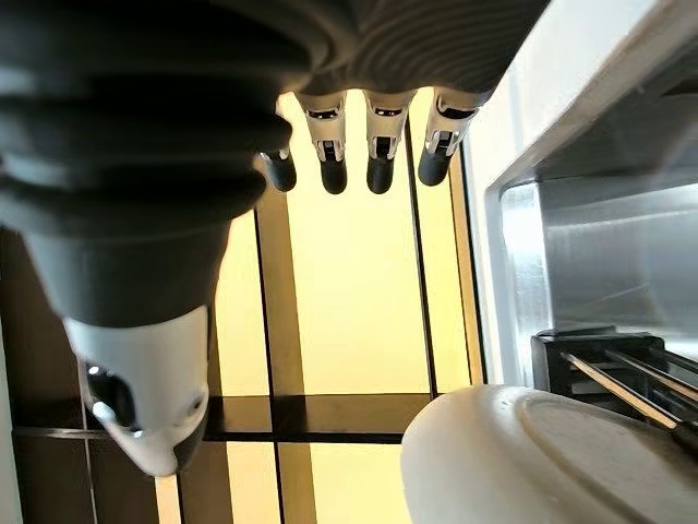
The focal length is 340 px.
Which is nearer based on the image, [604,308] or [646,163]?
[646,163]

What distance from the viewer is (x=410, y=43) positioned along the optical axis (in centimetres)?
7.2

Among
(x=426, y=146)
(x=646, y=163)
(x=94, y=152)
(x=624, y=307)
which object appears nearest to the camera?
(x=94, y=152)

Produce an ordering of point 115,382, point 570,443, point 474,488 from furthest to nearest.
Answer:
point 570,443, point 474,488, point 115,382

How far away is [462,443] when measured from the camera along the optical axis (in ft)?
0.327

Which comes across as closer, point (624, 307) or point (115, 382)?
point (115, 382)

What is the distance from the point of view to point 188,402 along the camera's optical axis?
7.3 centimetres

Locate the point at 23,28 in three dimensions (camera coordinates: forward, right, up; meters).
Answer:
(0.038, -0.035, 0.028)

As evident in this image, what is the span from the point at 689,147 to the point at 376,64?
23.6cm

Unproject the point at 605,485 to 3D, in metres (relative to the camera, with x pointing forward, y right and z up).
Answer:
(0.084, 0.067, -0.051)

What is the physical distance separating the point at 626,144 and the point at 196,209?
23.5 cm

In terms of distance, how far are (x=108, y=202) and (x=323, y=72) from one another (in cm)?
5.5

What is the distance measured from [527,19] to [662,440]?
0.174 meters

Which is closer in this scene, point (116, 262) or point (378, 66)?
point (116, 262)

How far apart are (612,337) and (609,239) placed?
0.089 metres

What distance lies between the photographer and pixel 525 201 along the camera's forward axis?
1.021 feet

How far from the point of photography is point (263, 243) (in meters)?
0.557

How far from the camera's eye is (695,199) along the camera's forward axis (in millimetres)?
287

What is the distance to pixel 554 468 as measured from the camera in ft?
0.283

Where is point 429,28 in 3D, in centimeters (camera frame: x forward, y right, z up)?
(6.8, 1.9, 4.9)

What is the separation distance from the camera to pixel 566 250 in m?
0.306

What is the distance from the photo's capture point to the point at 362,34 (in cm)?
6.6

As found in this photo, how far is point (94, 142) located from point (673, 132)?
246mm
